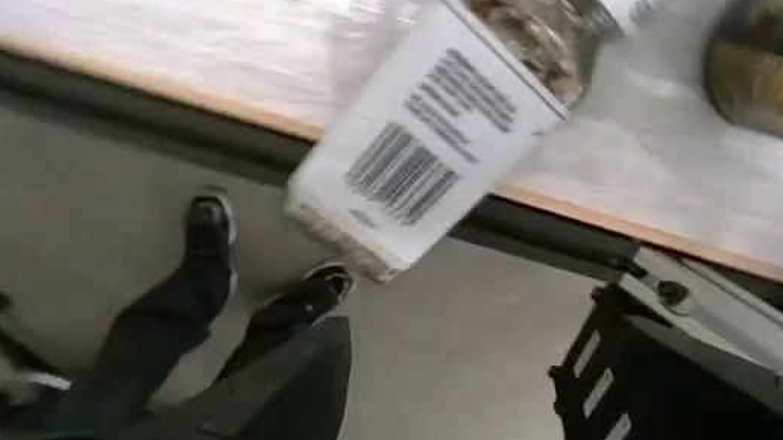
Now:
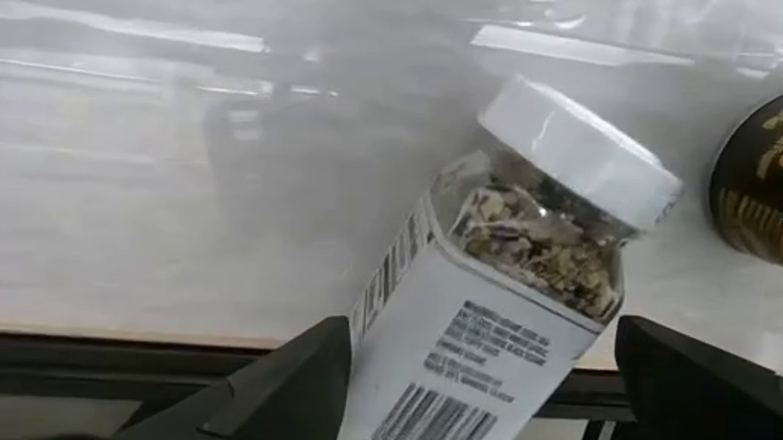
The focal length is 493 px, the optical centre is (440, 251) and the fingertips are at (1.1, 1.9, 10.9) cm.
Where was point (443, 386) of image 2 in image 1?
[417, 131]
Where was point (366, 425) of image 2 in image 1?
[346, 156]
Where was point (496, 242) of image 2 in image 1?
[491, 7]
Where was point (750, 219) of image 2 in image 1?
[732, 66]
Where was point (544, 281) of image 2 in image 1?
[523, 54]
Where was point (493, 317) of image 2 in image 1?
[471, 71]
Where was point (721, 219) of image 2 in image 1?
[712, 81]
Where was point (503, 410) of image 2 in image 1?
[465, 170]
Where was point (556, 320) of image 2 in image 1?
[525, 90]
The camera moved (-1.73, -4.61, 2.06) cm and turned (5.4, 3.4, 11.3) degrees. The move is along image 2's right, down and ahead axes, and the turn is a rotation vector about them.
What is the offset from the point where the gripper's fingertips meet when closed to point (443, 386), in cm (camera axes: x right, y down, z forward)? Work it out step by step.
Match in image 1: (417, 131)
Lens distortion: small
With the camera's turn undone = (417, 131) rotated by (-5.4, -3.4, -11.3) degrees = (370, 188)
Shift in y = 188 - 386 = -198 px
Pixels from centre = 188 - 251 = -63 px
Depth = (focal length * move down - pixels from centre * move ahead) / shift = (493 * (-4.61) - (-63) * 2.06) / (-198) = (-2272.73 - (-129.78)) / (-198) = -2142.95 / (-198) = 10.8 cm
Right of the camera = (x - centre x) * depth / focal length = (443 - 440) * 10.8 / 493 = 0.1 cm
Down from the camera = (y - centre y) * depth / focal length = (386 - 251) * 10.8 / 493 = 3.0 cm
From the fingertips = (right, down, depth) - fingertips = (0.1, 3.0, 10.8) - (1.1, 1.9, 10.9) = (-1.0, 1.1, -0.1) cm
Between the fingers? yes
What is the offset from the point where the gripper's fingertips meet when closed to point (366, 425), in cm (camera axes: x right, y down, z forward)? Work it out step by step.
Match in image 1: (346, 156)
Lens distortion: small
With the camera's turn undone = (346, 156) rotated by (-5.4, -3.4, -11.3) degrees = (304, 225)
Shift in y = 225 - 425 = -200 px
Pixels from centre = 225 - 251 = -26 px
Depth = (focal length * move down - pixels from centre * move ahead) / shift = (493 * (-4.61) - (-26) * 2.06) / (-200) = (-2272.73 - (-53.56)) / (-200) = -2219.17 / (-200) = 11.1 cm
Right of the camera = (x - centre x) * depth / focal length = (366 - 440) * 11.1 / 493 = -1.7 cm
Down from the camera = (y - centre y) * depth / focal length = (425 - 251) * 11.1 / 493 = 3.9 cm
From the fingertips = (right, down, depth) - fingertips = (-1.7, 3.9, 11.1) - (1.1, 1.9, 10.9) = (-2.8, 2.0, 0.2) cm
Between the fingers? no
